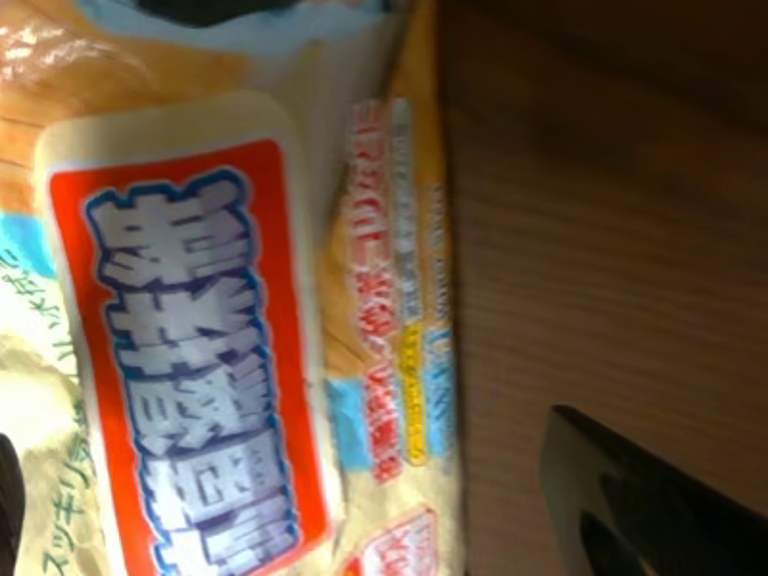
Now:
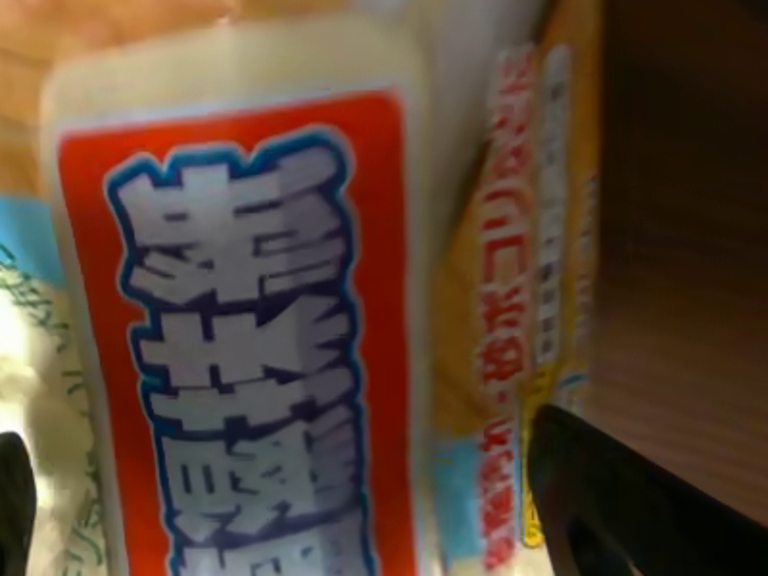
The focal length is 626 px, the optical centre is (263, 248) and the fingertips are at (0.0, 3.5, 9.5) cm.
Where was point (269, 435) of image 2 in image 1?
[204, 376]
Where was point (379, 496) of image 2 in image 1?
[286, 419]
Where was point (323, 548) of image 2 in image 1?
[248, 458]
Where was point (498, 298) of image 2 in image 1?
[370, 276]
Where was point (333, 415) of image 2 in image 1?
[249, 361]
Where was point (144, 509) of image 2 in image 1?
[117, 437]
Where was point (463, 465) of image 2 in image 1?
[353, 400]
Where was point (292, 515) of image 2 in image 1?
[224, 434]
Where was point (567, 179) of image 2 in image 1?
[416, 190]
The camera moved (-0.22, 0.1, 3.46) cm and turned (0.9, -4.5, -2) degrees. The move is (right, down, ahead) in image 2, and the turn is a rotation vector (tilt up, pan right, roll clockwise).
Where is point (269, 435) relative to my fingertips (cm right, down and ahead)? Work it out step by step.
In image 1: (204, 376)
Lens distortion: small
With the camera's turn undone = (204, 376) rotated by (-0.9, 4.5, 2) degrees = (249, 384)
Disparity in y = 384 − 435 = -51 px
Pixels from centre = 384 − 248 = 136 px
Depth = (focal length × move down − pixels from centre × move ahead) ÷ disparity = (626 × 0.1 − 136 × 3.46) ÷ (-51) = (62.6 − 470.56) ÷ (-51) = -407.96 ÷ (-51) = 8.0 cm
Right of the camera = (x − centre x) × depth ÷ focal length = (269 − 263) × 8.0 ÷ 626 = 0.1 cm
Down from the camera = (y − centre y) × depth ÷ focal length = (435 − 248) × 8.0 ÷ 626 = 2.4 cm
From the fingertips = (right, down, depth) − fingertips = (0.1, 2.4, 8.0) − (0.0, 3.5, 9.5) = (0.1, -1.1, -1.5) cm
Would closing now pinch that exact spot? maybe
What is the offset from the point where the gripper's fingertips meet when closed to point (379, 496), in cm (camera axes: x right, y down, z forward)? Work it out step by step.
In image 1: (286, 419)
Lens distortion: small
With the camera's turn undone = (286, 419) rotated by (-0.9, 4.5, 2) degrees = (329, 432)
Disparity in y = 432 − 496 = -64 px
Pixels from centre = 432 − 248 = 184 px
Depth = (focal length × move down − pixels from centre × move ahead) ÷ disparity = (626 × 0.1 − 184 × 3.46) ÷ (-64) = (62.6 − 636.64) ÷ (-64) = -574.04 ÷ (-64) = 9.0 cm
Right of the camera = (x − centre x) × depth ÷ focal length = (379 − 263) × 9.0 ÷ 626 = 1.7 cm
Down from the camera = (y − centre y) × depth ÷ focal length = (496 − 248) × 9.0 ÷ 626 = 3.6 cm
From the fingertips = (right, down, depth) − fingertips = (1.7, 3.6, 9.0) − (0.0, 3.5, 9.5) = (1.7, 0.1, -0.5) cm
Would closing now pinch that exact spot? yes
